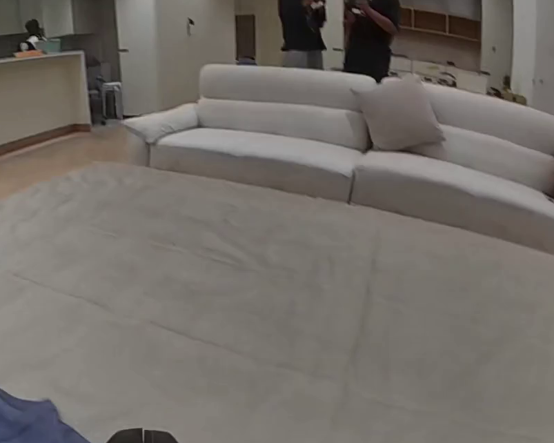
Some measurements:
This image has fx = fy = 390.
Q1. Which is nearer to us in this shot, the spot at (219,210) or the spot at (43,399)?
A1. The spot at (43,399) is nearer the lens.

Q2. At what distance from the camera does the spot at (408,379) appear (centimeters)?
A2. 43.2 centimetres or so.

Q3. Could you tell me how far apart the spot at (408,379) and the spot at (379,248) really are (centimeters)?
A3. Straight line: 34.5 centimetres.

